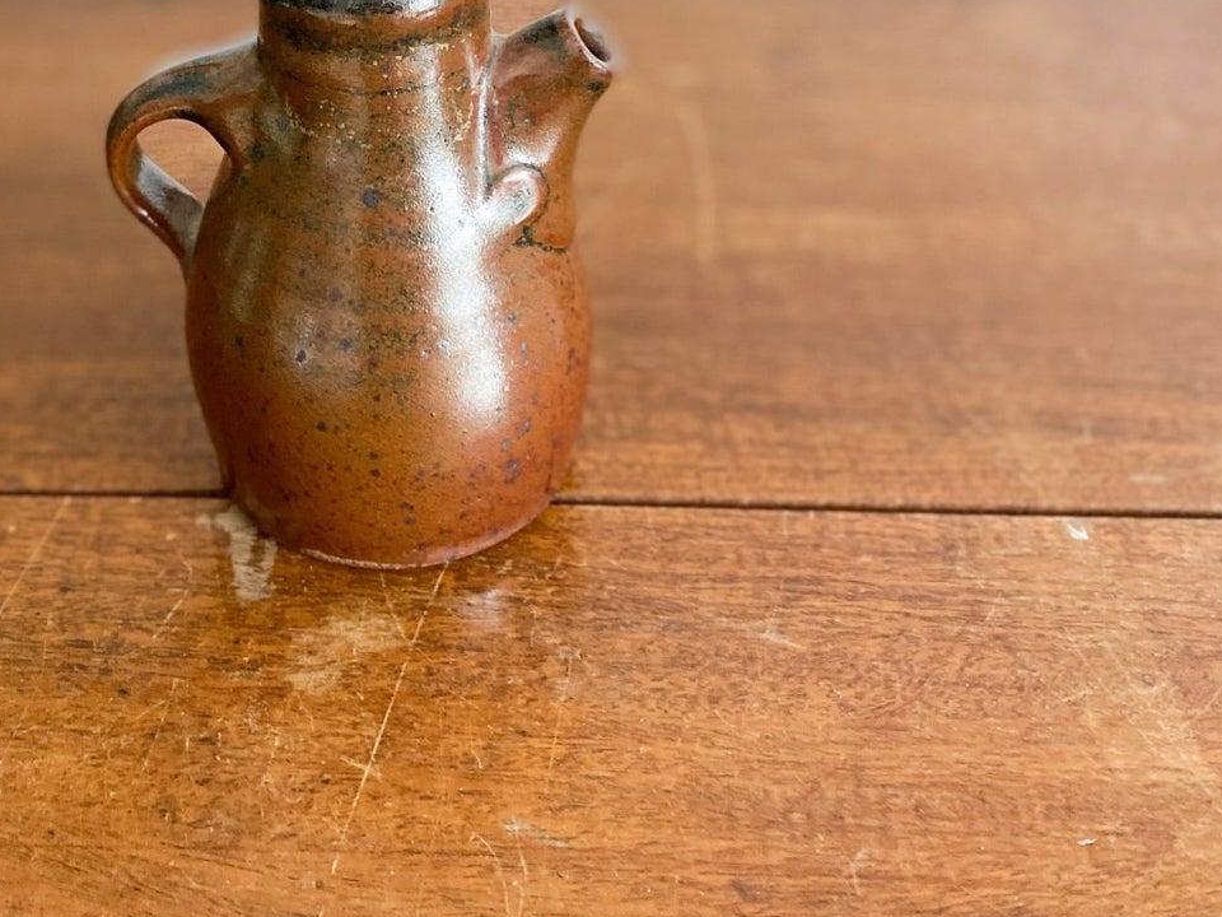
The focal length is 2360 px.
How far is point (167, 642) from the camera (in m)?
0.49
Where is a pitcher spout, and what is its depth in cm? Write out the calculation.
Position in the image: (546, 108)
Opposite edges: (536, 243), (556, 8)
Apparent span = sqrt((556 - 536)^2 + (243 - 8)^2) = 236 px
Physical span ≈ 4.8 cm
Depth = focal length * physical span / apparent span = 2360 * 4.8 / 236 = 48.0 cm
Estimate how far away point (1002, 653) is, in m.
0.48
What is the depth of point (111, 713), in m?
0.47
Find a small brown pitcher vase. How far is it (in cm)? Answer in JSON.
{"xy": [382, 237], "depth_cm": 46.0}
